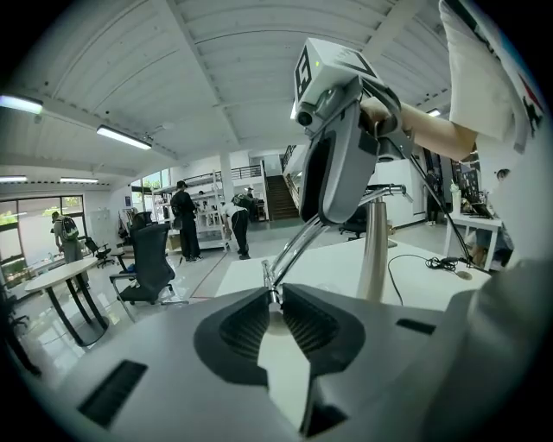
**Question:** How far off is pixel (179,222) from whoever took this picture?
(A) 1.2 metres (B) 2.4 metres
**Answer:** (B) 2.4 metres

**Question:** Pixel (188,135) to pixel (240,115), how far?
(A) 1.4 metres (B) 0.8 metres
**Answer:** (A) 1.4 metres

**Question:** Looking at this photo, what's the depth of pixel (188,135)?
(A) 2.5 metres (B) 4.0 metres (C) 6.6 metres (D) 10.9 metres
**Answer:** (A) 2.5 metres

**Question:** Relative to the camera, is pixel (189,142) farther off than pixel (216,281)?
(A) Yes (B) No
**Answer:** (A) Yes

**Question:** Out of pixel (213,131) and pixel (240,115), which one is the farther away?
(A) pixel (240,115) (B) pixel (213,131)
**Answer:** (B) pixel (213,131)

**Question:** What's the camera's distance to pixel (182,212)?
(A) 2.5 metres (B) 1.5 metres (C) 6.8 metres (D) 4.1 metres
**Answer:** (A) 2.5 metres

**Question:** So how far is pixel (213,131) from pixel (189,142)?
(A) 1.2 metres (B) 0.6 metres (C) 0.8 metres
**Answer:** (C) 0.8 metres

